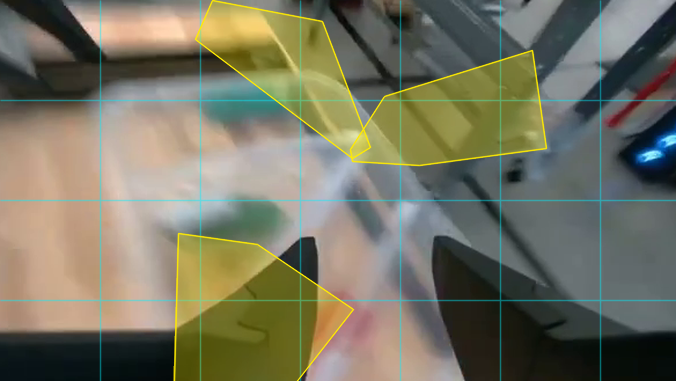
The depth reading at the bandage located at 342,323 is 34 cm.
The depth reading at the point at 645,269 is 155 cm.
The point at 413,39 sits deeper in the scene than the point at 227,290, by 106 cm.
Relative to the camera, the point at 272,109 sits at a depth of 49 cm.
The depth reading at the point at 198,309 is 31 cm.
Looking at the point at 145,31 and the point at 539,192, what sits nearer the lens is the point at 145,31.
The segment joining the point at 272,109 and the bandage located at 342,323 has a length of 28 cm.
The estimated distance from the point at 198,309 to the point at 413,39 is 132 cm.
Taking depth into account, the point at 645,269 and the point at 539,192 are 52 cm apart.
